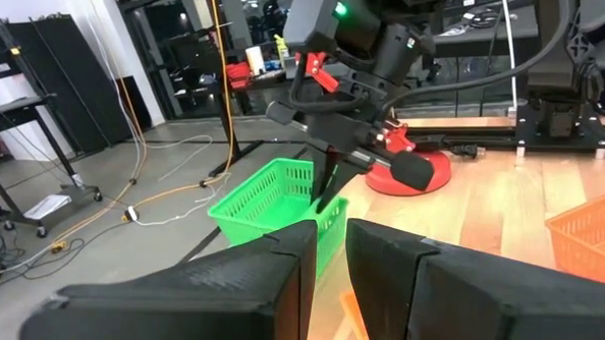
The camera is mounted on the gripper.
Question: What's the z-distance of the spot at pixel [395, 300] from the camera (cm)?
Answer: Roughly 6.7 centimeters.

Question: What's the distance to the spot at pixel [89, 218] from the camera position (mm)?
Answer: Around 2616 millimeters.

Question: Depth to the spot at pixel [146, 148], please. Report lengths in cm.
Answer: Close to 407.1 centimeters.

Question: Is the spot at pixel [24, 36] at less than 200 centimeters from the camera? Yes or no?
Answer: No.

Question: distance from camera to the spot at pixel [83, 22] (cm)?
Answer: Somewhere near 394.1 centimeters.

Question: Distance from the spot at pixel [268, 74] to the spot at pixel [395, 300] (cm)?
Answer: Looks like 237.9 centimeters.

